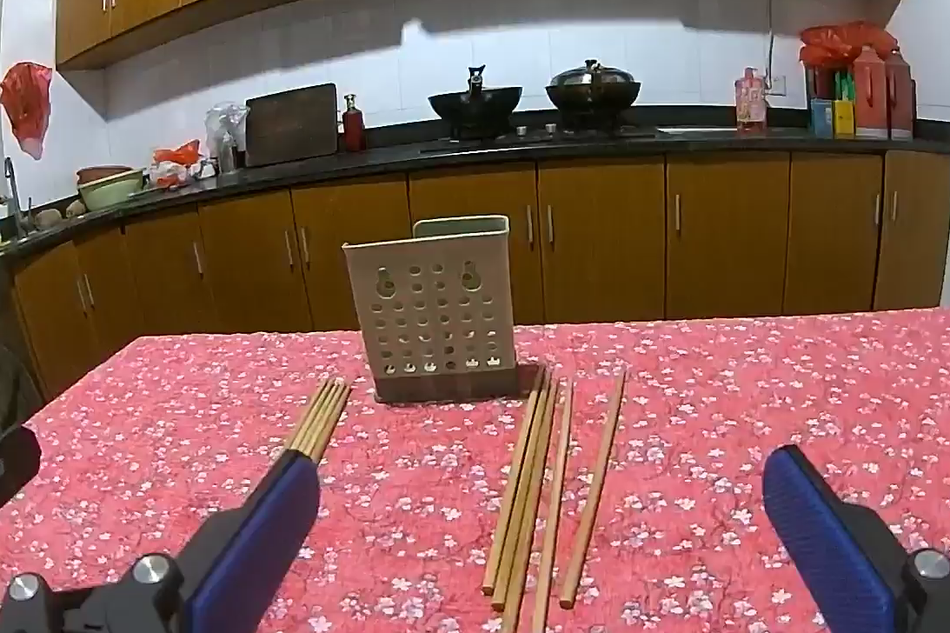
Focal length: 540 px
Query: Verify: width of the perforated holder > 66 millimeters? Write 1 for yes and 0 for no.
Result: 1
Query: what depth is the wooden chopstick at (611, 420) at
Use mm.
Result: 406 millimeters
